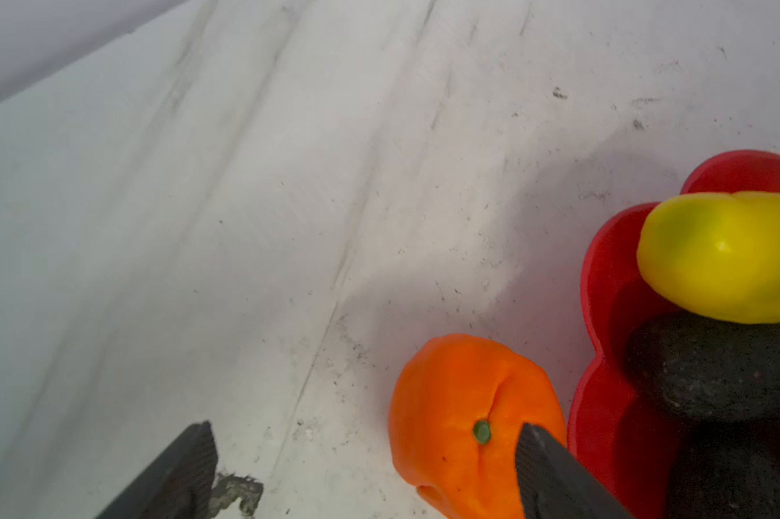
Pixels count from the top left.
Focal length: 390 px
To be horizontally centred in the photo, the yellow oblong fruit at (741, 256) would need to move left.
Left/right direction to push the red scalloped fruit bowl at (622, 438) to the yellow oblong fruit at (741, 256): right.
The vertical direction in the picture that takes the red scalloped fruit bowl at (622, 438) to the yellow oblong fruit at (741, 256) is up.
